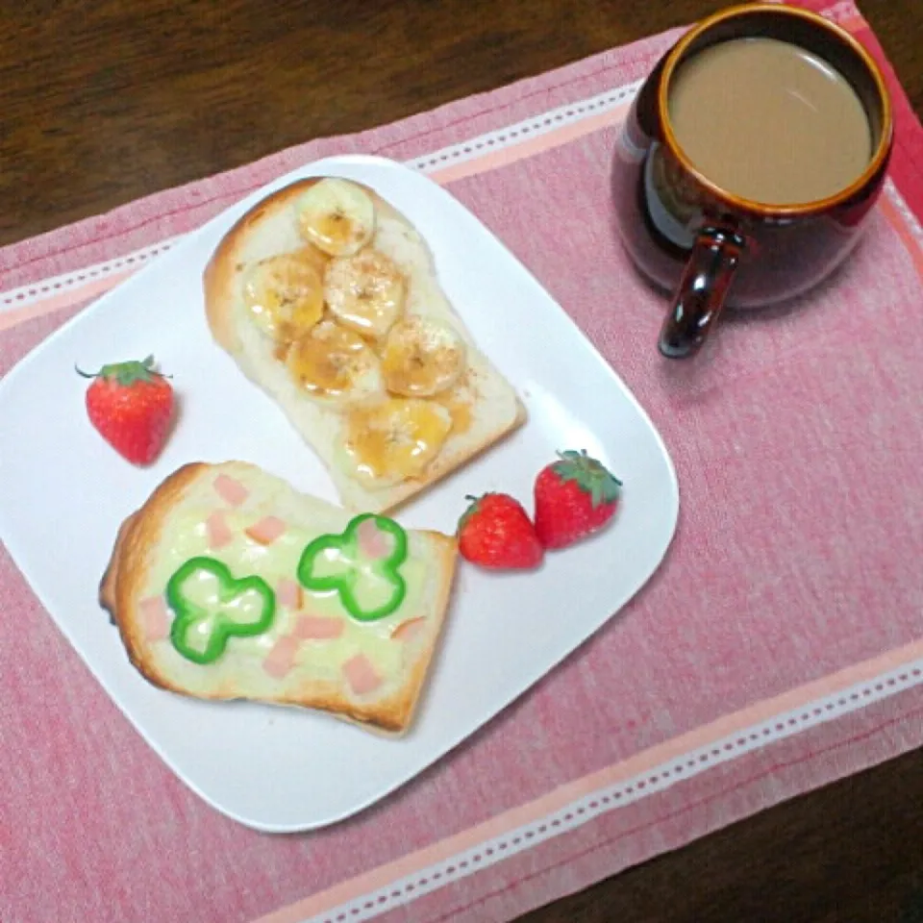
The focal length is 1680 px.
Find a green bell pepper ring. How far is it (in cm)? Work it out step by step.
Position in the image: (354, 569)
Opposite edges: (300, 559), (400, 573)
Span in pixels = sqrt((400 - 300)**2 + (573 - 559)**2) = 101 px
True span ~ 3.6 cm
Depth = focal length * true span / span in pixels = 1680 * 3.6 / 101 = 59.9 cm
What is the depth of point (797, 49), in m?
0.570
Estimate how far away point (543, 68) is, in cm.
65.8
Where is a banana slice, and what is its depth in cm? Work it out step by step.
Position in the image: (394, 439)
Opposite edges: (347, 461), (451, 414)
Span in pixels = sqrt((451 - 347)**2 + (461 - 414)**2) = 114 px
True span ~ 4.1 cm
Depth = focal length * true span / span in pixels = 1680 * 4.1 / 114 = 60.4 cm
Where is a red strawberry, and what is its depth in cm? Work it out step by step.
Position in the image: (131, 408)
Opposite edges: (114, 363), (150, 461)
Span in pixels = sqrt((150 - 114)**2 + (461 - 363)**2) = 104 px
True span ~ 3.8 cm
Depth = focal length * true span / span in pixels = 1680 * 3.8 / 104 = 61.4 cm
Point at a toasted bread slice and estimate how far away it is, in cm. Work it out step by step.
Position in the image: (279, 600)
Opposite edges: (112, 557), (437, 637)
Span in pixels = sqrt((437 - 112)**2 + (637 - 557)**2) = 335 px
True span ~ 12.0 cm
Depth = focal length * true span / span in pixels = 1680 * 12.0 / 335 = 60.2 cm
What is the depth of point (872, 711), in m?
0.615
